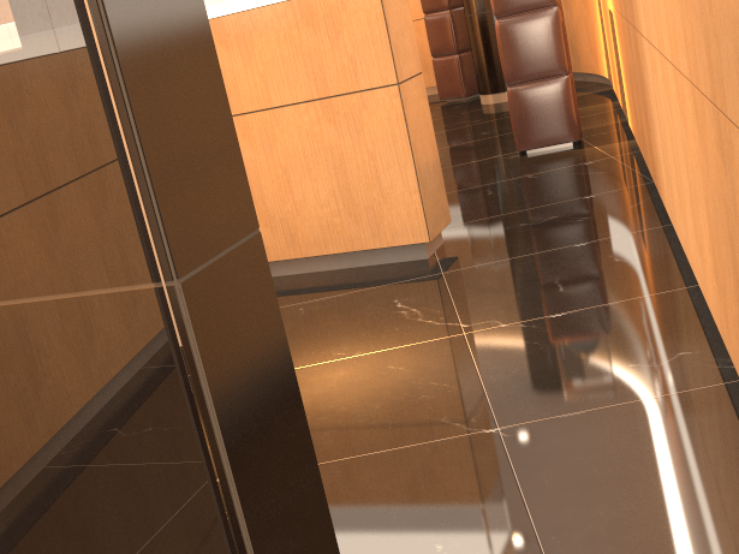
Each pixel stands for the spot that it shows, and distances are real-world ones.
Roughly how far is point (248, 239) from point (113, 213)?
1.68 feet

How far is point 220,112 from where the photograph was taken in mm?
2396

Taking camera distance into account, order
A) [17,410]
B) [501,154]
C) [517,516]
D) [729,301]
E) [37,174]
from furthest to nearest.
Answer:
[501,154]
[729,301]
[517,516]
[37,174]
[17,410]

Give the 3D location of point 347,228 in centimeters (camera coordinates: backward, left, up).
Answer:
(-573, 12, 26)

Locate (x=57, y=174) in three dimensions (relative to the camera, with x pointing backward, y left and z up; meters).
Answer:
(-1.79, 0.53, 0.17)

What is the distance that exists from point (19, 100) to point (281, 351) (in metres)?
1.02

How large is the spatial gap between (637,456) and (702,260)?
99 cm

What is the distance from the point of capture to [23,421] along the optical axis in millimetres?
1561

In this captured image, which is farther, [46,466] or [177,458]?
[177,458]

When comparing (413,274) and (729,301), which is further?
(413,274)

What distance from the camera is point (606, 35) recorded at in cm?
942

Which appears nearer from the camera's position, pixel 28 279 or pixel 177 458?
pixel 28 279

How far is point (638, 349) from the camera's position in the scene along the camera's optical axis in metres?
3.83

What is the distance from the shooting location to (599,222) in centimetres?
565

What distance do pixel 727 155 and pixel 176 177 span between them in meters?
1.37

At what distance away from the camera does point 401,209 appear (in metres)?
5.59

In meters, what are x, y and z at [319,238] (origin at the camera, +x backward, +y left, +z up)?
(-5.81, 0.28, 0.21)

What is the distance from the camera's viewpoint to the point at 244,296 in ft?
7.90

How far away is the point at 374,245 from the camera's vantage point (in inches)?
225

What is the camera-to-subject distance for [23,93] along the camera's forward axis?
1.73 metres

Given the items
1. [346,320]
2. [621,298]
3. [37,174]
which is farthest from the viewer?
[346,320]

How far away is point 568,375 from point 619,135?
182 inches

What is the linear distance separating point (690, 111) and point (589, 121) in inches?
219
